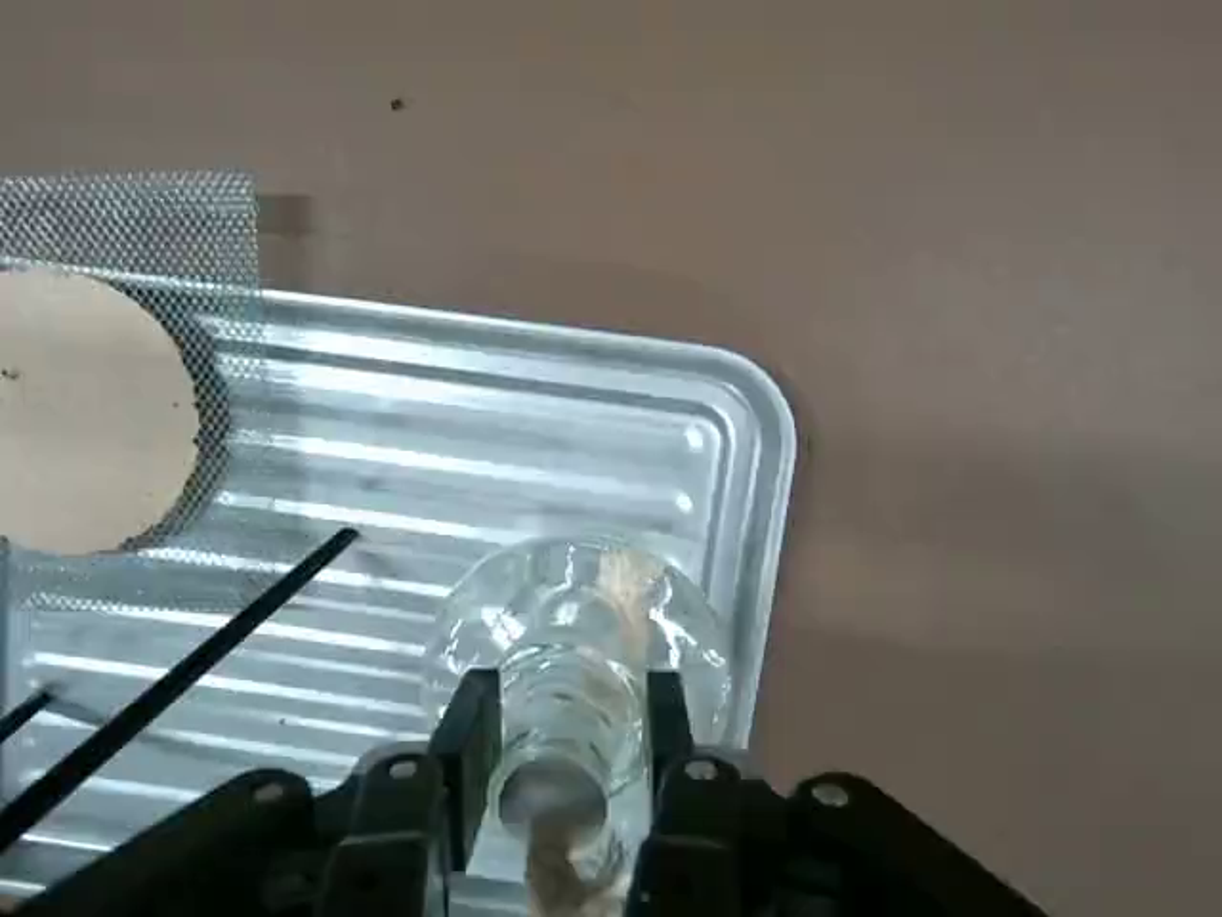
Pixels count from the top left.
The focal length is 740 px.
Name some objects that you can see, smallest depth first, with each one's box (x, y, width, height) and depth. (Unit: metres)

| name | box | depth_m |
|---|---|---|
| black metal rod | [0, 529, 357, 323] | 0.127 |
| wire mesh sheet | [0, 172, 273, 487] | 0.213 |
| beige round disc | [0, 271, 199, 283] | 0.215 |
| silver metal tray | [0, 292, 796, 602] | 0.222 |
| black metal rod | [0, 688, 53, 55] | 0.236 |

